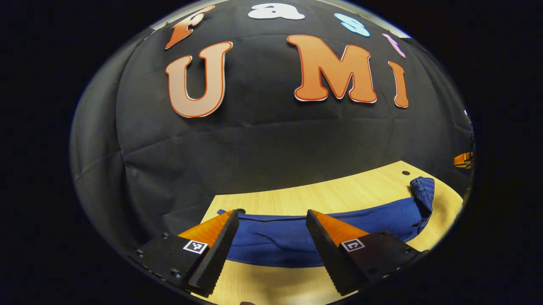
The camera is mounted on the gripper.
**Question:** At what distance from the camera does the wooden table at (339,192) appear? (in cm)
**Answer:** About 48.8 centimeters

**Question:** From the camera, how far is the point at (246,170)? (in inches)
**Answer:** About 21.0 inches

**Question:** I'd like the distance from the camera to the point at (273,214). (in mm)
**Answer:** About 441 millimeters

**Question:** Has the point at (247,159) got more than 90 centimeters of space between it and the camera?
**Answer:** Nope

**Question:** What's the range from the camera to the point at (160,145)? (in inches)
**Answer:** About 16.9 inches

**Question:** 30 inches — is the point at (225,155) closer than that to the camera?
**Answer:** Yep

